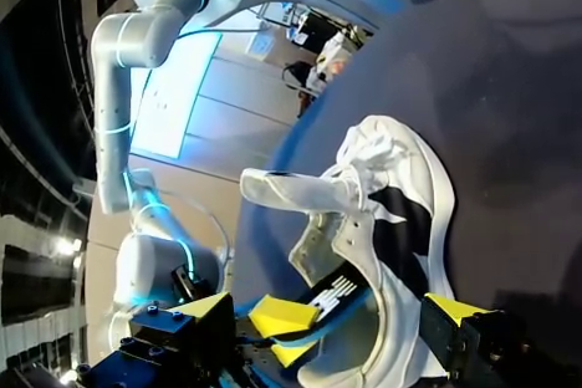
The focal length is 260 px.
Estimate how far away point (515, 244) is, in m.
0.164
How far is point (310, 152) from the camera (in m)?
0.558
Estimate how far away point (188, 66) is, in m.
1.618
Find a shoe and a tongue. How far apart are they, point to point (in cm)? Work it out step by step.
Shoe: at (378, 208), depth ≈ 20.1 cm
Tongue: at (287, 192), depth ≈ 17.0 cm
Gap across the image ≈ 6.6 cm
Depth gap = 20.1 − 17.0 = 3.1 cm
Total distance = √(gap across the image² + depth gap²) = √(6.6² + 3.1²) = 7.3 cm
